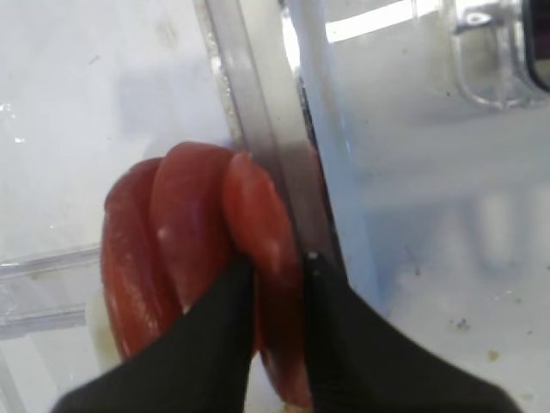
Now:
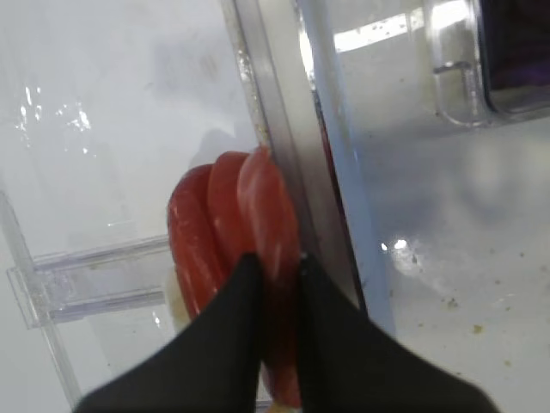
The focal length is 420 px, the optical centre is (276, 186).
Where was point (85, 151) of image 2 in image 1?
[16, 140]
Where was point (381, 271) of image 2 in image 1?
[377, 286]
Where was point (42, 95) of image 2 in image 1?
out of view
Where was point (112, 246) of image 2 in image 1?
[56, 252]
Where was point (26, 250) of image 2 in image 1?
out of view
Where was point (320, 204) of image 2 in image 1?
[303, 205]
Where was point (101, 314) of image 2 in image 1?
[47, 331]
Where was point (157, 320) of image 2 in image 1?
hidden
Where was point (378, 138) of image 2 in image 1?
[376, 125]
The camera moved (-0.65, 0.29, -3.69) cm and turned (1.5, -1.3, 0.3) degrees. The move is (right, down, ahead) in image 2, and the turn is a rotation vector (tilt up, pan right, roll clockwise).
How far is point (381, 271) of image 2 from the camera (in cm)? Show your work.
Same point in image 1: (377, 286)
Lens distortion: small
With the camera's turn undone = (377, 286) rotated by (-1.5, 1.3, -0.3) degrees = (388, 298)
Shift in y = 298 - 271 = 27 px
Pixels from centre = 298 - 186 = 112 px
Depth = (focal length × move down - pixels from centre × move ahead) / shift = (420 × 0.29 - 112 × (-3.69)) / 27 = (121.8 - (-413.28)) / 27 = 535.08 / 27 = 19.8 cm
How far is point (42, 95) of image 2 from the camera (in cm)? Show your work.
Same point in image 1: out of view, so can't triangulate
Estimated depth ≈ 22.6 cm
